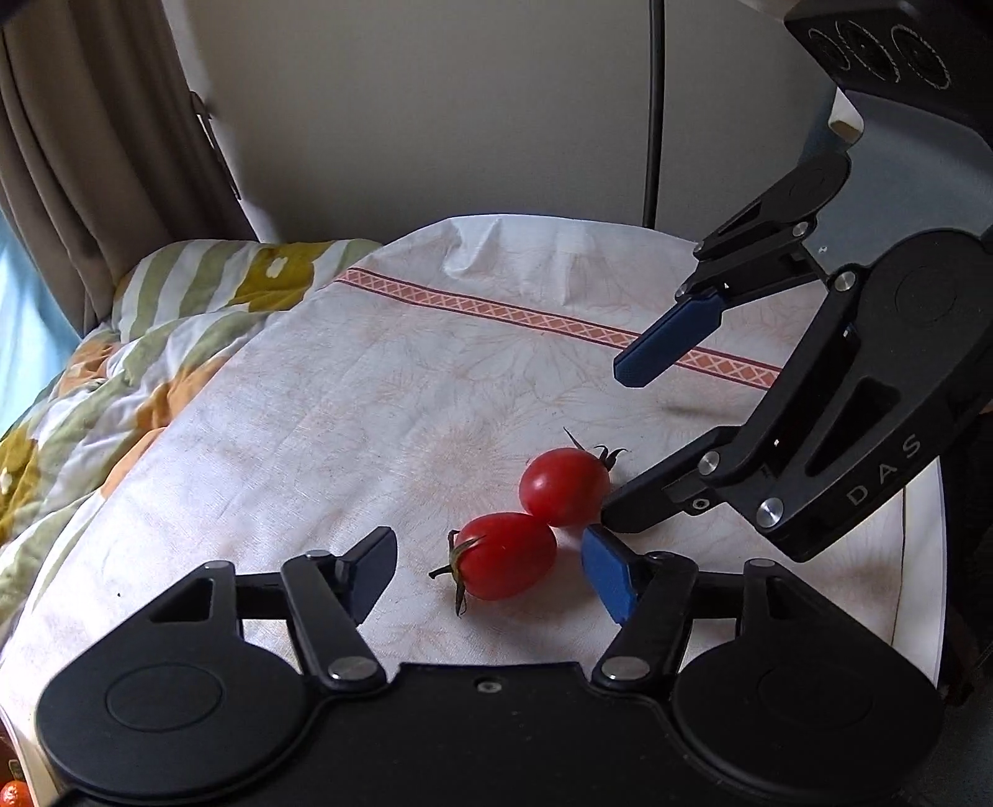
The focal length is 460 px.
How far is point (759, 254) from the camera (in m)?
0.134
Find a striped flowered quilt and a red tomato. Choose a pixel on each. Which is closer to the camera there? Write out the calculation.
Striped flowered quilt: pixel (194, 301), depth ≈ 79.3 cm
Red tomato: pixel (501, 553), depth ≈ 14.5 cm
Depths: 14.5 < 79.3
Answer: red tomato
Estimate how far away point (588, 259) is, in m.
0.247
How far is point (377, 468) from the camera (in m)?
0.211
